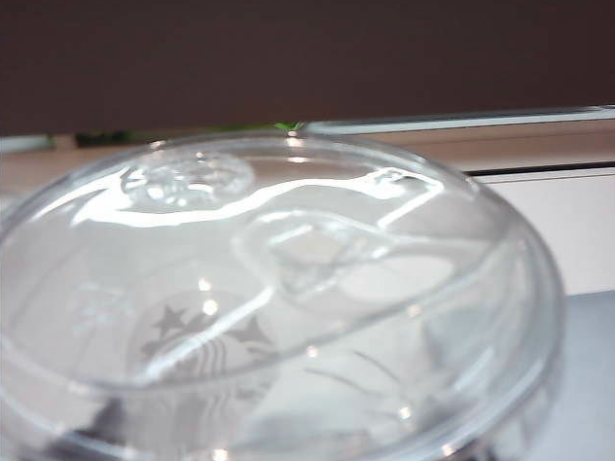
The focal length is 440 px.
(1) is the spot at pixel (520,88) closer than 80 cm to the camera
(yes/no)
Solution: Yes.
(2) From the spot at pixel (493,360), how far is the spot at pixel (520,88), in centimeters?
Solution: About 38.2 cm.
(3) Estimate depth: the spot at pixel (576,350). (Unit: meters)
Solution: About 0.225 m.
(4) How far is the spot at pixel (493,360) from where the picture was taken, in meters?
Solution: About 0.288 m.
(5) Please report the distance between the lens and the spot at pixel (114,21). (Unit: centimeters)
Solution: About 45.2 cm.
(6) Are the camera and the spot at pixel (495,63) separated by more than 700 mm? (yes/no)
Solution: No.
